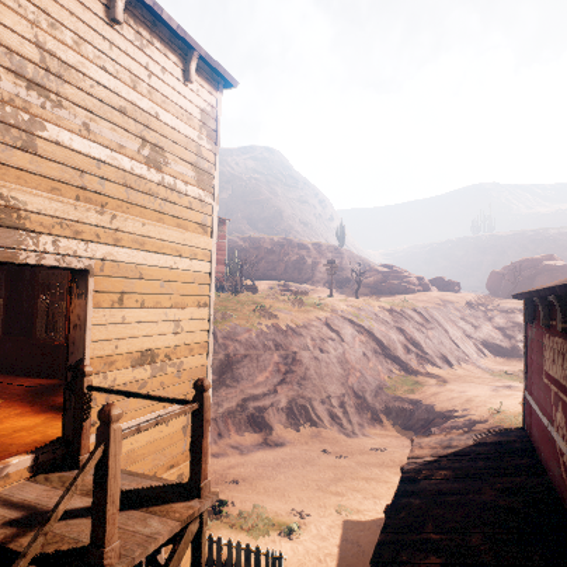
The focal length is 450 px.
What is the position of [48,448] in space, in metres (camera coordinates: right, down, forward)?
(-2.74, 1.92, 5.16)

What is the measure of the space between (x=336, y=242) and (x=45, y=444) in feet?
248

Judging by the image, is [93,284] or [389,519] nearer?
[93,284]

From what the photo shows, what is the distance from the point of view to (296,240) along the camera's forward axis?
2428 inches

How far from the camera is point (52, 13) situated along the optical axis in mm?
5060

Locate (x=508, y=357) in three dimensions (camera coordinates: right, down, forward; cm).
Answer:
(1921, 630, 3917)

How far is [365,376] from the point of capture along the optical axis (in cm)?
2769

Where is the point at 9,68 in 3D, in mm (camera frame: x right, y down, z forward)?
(-2871, -2250, 4572)

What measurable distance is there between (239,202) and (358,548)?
217 feet

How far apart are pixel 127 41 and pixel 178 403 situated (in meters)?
5.04

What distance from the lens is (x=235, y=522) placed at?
13.5 meters

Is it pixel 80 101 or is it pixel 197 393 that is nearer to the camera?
pixel 197 393

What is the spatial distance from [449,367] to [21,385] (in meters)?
28.2

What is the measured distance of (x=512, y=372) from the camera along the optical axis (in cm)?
3080

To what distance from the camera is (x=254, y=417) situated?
906 inches

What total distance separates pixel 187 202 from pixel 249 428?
55.8 ft

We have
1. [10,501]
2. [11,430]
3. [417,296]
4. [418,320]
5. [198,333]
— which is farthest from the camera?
[417,296]

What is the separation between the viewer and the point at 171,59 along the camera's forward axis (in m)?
7.18

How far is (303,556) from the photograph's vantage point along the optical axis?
12.1 m

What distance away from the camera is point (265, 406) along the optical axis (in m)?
23.6

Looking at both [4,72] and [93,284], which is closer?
[4,72]

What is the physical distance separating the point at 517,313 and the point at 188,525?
149 ft

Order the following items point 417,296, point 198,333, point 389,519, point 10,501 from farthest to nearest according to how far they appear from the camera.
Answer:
point 417,296 > point 198,333 > point 389,519 > point 10,501
